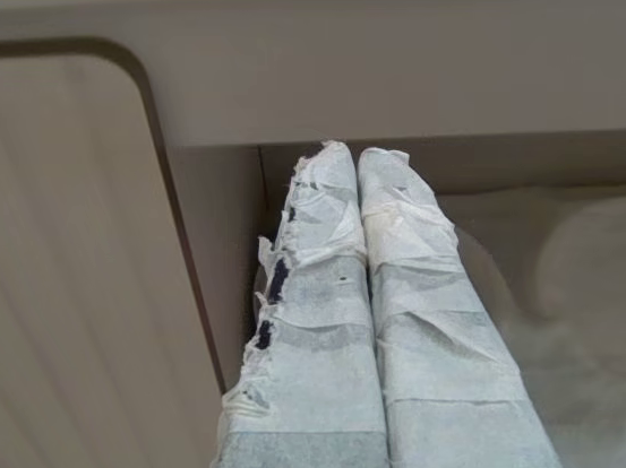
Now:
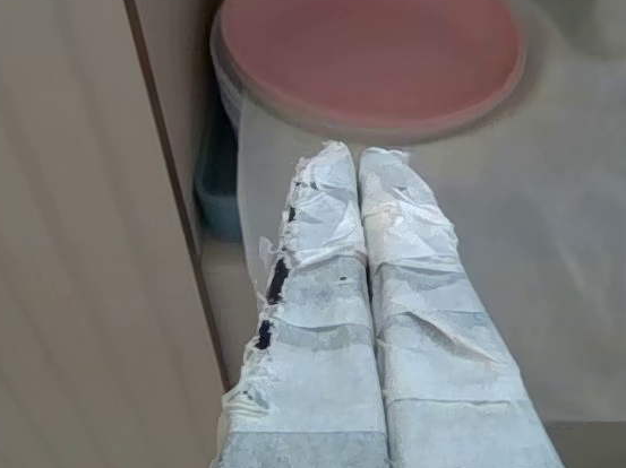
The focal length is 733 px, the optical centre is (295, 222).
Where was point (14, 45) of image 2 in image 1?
[142, 411]
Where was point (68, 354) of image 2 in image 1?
out of view
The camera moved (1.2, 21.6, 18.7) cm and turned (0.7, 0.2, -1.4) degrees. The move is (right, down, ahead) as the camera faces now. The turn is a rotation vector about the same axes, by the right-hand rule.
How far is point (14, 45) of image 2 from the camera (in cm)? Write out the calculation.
Match in image 1: (142, 411)
Lens distortion: small
Corrected for the turn = (142, 411) rotated by (-0.7, -0.2, 1.4) degrees = (134, 417)
Parallax in y = 417 - 45 = 372 px
Pixels from centre = 417 - 222 = 195 px
Depth = (focal length * move down - pixels from centre * move ahead) / parallax = (733 * 21.6 - 195 * 18.7) / 372 = (15832.8 - 3646.5) / 372 = 12186.3 / 372 = 32.8 cm
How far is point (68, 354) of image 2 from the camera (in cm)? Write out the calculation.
Match in image 1: out of view, so can't triangulate
Estimated depth ~ 48.1 cm
